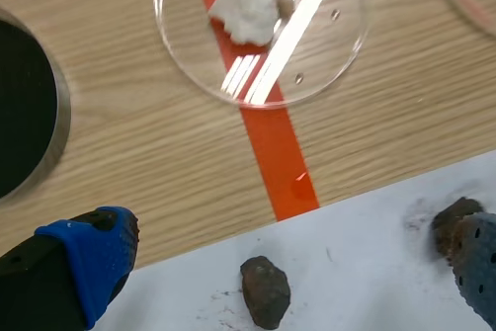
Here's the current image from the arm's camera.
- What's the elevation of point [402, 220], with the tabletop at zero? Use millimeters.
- 0 millimeters
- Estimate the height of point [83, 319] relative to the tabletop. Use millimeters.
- 76 millimeters
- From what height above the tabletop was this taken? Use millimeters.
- 170 millimeters
